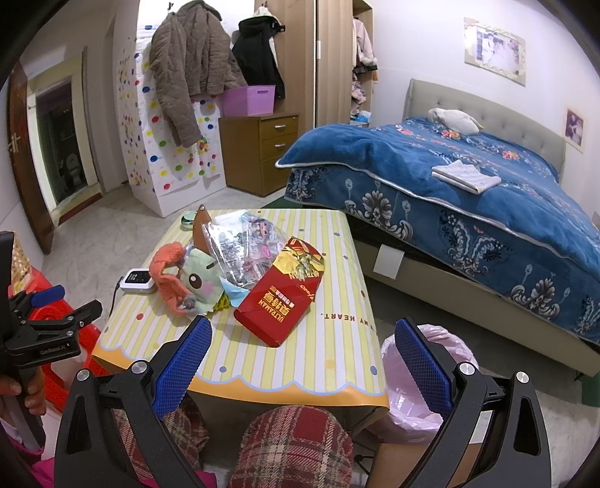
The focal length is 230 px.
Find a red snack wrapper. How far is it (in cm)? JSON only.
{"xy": [273, 307], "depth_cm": 31.0}
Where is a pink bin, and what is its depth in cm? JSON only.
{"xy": [246, 100], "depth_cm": 126.3}
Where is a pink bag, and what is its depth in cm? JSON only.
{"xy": [409, 422], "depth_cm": 31.6}
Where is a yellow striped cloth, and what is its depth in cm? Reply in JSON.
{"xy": [328, 361], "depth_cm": 28.8}
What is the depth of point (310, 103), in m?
1.43
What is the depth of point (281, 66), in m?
1.32
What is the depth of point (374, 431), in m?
0.42
